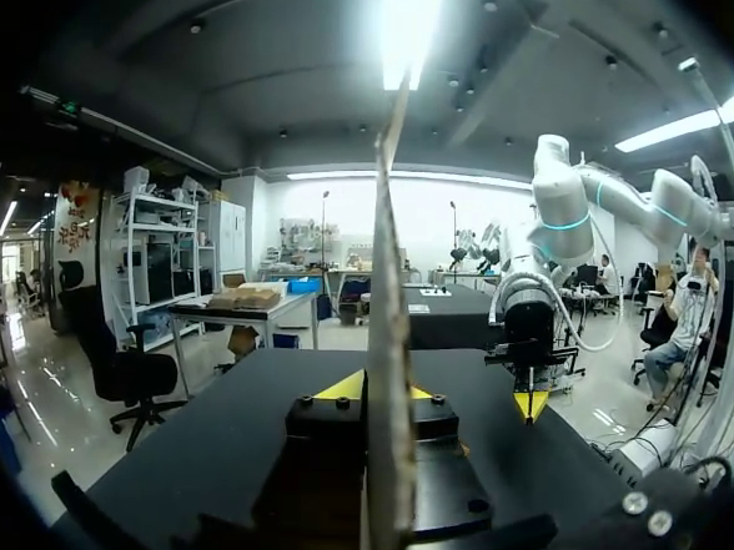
what is distance between the spot at pixel (179,250) and the spot at pixel (186,213)
Report lengths in m. Just the number.
=> 0.50
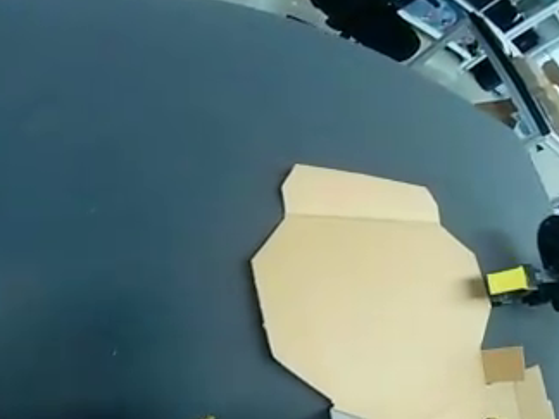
what is distance between the spot at pixel (337,352) and the spot at pixel (382,345)
Report lengths in m. Just the number.
=> 0.04
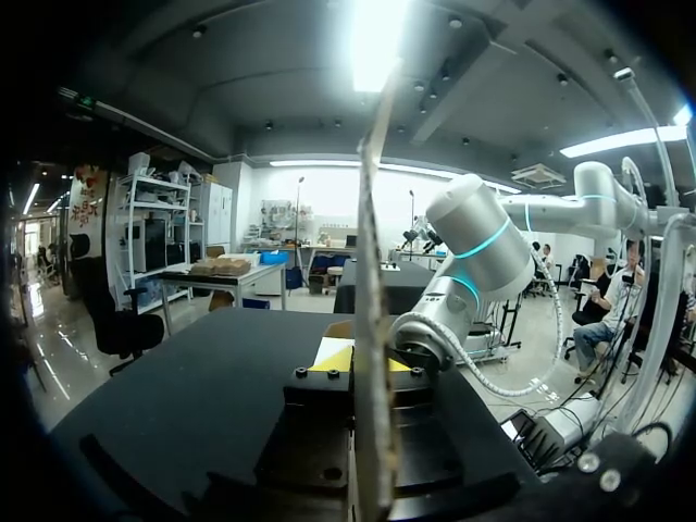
what is distance between the spot at pixel (405,150) and the spot at pixel (498,332)
Report lengths in m. Just the number.
=> 3.94
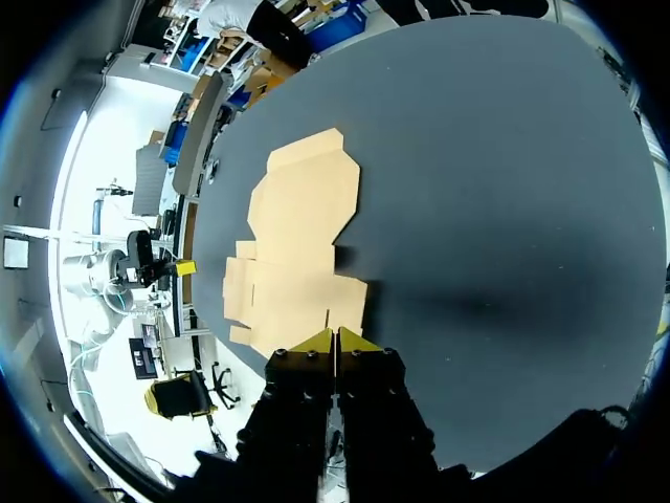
what is distance between the spot at pixel (391,87) and the spot at pixel (169,290)
Report lengths in m. Just the number.
=> 1.66
